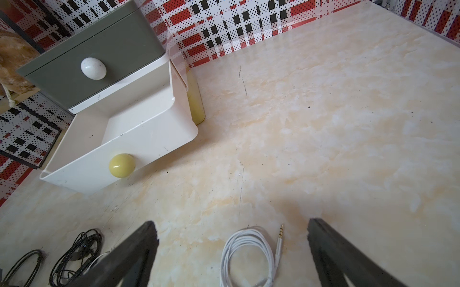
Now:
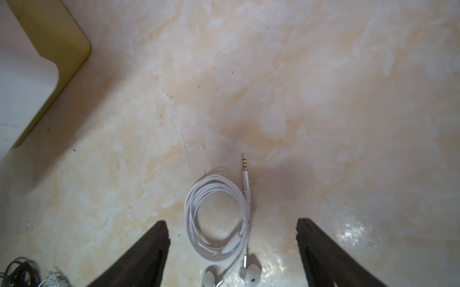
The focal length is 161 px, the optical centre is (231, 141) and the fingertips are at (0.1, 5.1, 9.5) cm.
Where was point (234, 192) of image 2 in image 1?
[267, 252]
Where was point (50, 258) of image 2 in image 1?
[115, 239]
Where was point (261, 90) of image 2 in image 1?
[307, 184]
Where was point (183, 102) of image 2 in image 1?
[249, 170]
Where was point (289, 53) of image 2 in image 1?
[333, 167]
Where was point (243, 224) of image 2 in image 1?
[268, 280]
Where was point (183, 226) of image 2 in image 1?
[218, 262]
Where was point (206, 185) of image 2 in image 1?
[246, 236]
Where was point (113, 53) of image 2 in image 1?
[215, 126]
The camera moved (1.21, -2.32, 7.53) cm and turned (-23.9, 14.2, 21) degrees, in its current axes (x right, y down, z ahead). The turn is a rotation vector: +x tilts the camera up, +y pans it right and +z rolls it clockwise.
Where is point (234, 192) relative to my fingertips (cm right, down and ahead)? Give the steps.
Same point in image 1: (267, 252)
Lens distortion: small, but non-square pixels can throw off triangulation
Depth ≈ 14.2 cm
Right of the camera ≈ 0.3 cm
Down from the camera ≈ 4.2 cm
Offset = (right, down, depth) - fingertips = (0.3, 4.2, 14.2) - (0.1, 5.1, 9.5) = (0.2, -0.9, 4.7) cm
Between the fingers? no
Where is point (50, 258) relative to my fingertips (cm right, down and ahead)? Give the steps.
Same point in image 1: (115, 239)
Lens distortion: small, but non-square pixels can throw off triangulation
Depth ≈ 20.1 cm
Right of the camera ≈ -22.6 cm
Down from the camera ≈ 13.7 cm
Offset = (right, down, depth) - fingertips = (-22.6, 13.7, 20.1) - (0.1, 5.1, 9.5) = (-22.7, 8.6, 10.6) cm
Between the fingers? no
